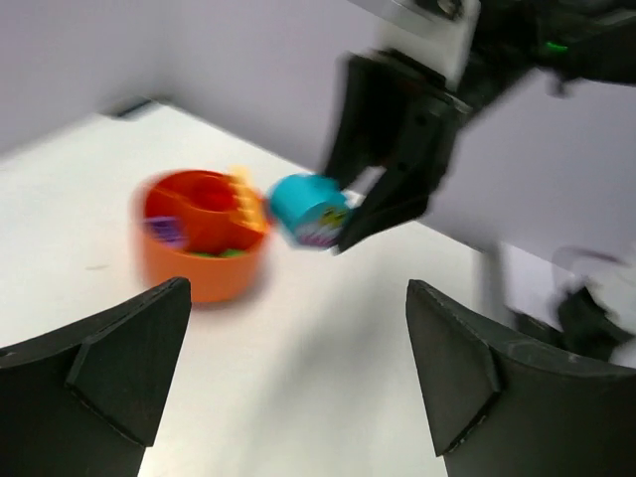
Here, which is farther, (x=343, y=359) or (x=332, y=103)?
(x=332, y=103)

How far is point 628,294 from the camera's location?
0.43 metres

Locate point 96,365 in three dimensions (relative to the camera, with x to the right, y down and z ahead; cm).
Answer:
(-4.8, 2.7, 8.7)

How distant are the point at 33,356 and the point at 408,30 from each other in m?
0.24

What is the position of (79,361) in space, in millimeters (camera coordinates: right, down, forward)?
(-48, 25, 80)

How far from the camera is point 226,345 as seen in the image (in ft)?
1.42

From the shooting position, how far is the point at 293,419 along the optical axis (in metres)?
0.40

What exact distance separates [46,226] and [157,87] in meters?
0.38

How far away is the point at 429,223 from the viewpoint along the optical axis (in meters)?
0.79

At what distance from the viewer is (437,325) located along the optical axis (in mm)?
111

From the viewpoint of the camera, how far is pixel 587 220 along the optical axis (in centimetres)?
67.8

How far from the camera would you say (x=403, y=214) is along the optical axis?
29.3 cm

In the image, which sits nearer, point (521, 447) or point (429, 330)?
point (521, 447)

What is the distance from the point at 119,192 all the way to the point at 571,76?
20.66 inches

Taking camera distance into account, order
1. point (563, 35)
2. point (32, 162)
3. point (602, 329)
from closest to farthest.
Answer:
point (563, 35)
point (602, 329)
point (32, 162)

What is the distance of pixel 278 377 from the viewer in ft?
1.39

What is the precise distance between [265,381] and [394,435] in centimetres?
15.0
